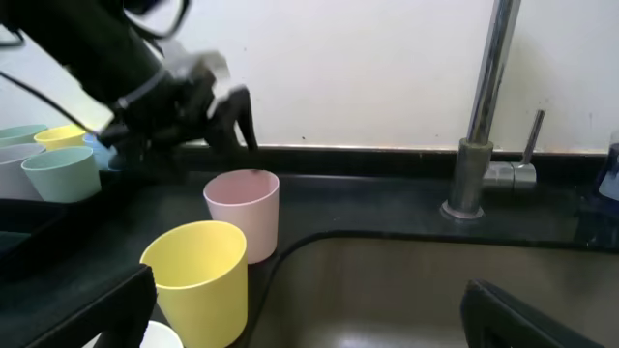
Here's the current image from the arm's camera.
I'm aiming for the pink cup located at (244, 217): left or right from here?

left

How far must the arm move sideways so the gripper is aligned with the faucet located at (484, 106)?

right by 0.186 m

Robot self-check: advance 0.4 m in gripper direction; still short of the faucet located at (484, 106)? Yes or no?

no

With 0.37 m more along my pointing direction, would I still be short of the pink cup located at (244, 217)? Yes or no?

no

